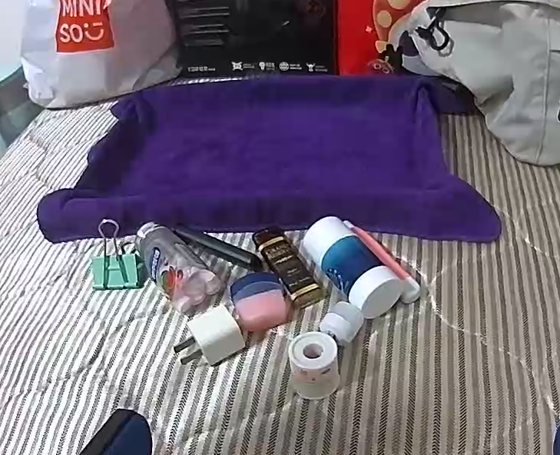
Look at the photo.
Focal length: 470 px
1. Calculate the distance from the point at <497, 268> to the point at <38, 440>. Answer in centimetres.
36.0 centimetres
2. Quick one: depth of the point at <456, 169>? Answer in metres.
0.426 metres
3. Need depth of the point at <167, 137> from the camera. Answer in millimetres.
513 millimetres
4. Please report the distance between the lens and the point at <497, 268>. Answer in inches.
13.1 inches
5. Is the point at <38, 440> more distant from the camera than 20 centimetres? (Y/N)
Y
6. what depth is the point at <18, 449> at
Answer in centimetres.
27.0 centimetres
